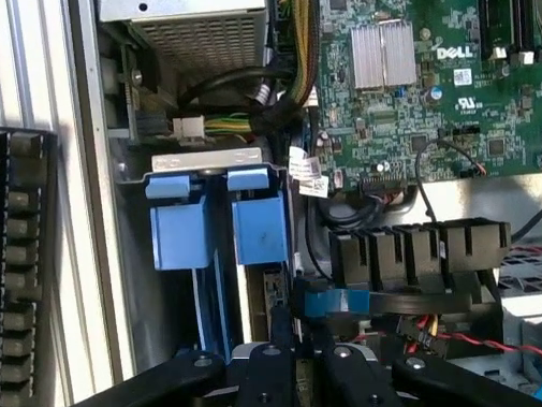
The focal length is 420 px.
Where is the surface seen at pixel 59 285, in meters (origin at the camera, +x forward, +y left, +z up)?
(0.338, 0.170, -0.066)

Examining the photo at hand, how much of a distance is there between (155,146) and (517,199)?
0.282 metres

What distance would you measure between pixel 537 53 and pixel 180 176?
0.893 ft

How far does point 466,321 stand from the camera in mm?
243

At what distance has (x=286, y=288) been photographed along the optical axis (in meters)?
0.183

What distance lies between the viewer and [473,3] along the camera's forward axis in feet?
0.997

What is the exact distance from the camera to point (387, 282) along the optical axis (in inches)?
9.59

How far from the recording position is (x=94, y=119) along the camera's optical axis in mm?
154

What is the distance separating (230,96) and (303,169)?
9.6cm

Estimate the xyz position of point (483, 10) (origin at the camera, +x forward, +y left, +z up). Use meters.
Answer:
(0.299, -0.153, 0.139)

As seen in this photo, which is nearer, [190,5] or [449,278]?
[190,5]

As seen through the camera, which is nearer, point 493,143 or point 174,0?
point 174,0

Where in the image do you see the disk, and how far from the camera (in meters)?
(245, 251), 0.175 meters

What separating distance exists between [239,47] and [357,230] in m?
0.132

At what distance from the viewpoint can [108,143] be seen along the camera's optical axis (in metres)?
0.161

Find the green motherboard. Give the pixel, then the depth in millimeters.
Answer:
(481, 90), 310 millimeters

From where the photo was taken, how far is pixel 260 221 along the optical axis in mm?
174

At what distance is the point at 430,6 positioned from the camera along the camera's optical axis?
303mm

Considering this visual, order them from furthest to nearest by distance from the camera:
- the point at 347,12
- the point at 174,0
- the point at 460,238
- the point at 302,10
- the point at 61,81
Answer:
the point at 61,81, the point at 347,12, the point at 460,238, the point at 302,10, the point at 174,0
